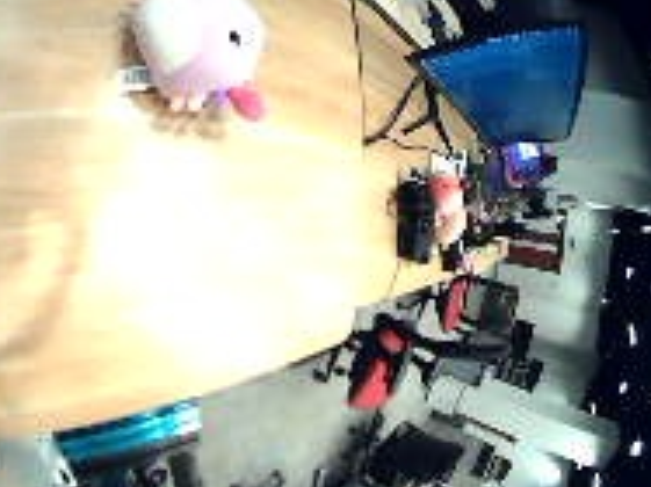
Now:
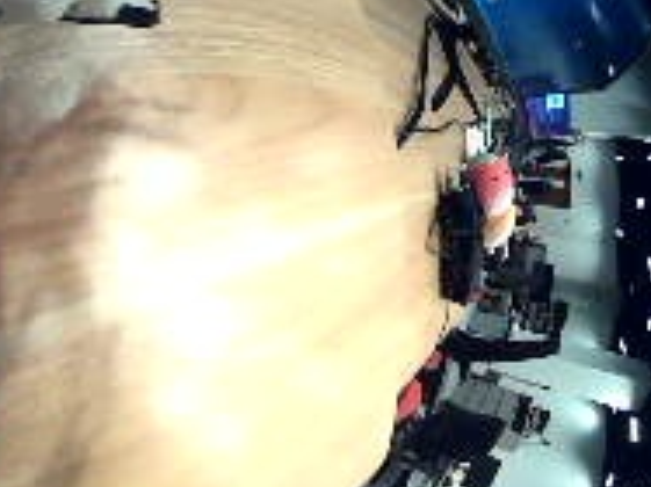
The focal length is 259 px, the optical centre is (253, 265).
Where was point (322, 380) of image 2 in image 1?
[317, 210]
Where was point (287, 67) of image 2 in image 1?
[320, 90]
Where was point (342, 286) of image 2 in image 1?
[329, 174]
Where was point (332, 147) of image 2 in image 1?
[331, 122]
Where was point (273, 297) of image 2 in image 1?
[304, 159]
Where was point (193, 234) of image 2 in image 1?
[286, 126]
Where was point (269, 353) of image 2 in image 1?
[300, 178]
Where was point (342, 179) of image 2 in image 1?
[334, 134]
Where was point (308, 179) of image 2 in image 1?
[321, 128]
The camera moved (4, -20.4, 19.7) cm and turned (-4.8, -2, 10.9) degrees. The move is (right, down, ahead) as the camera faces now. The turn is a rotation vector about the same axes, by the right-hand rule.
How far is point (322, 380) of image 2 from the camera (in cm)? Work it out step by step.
In image 1: (317, 210)
Lens distortion: too large to triangulate
Depth ~ 16.0 cm
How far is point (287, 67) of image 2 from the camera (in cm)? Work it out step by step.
In image 1: (320, 90)
Lens distortion: too large to triangulate
Depth ~ 11.4 cm
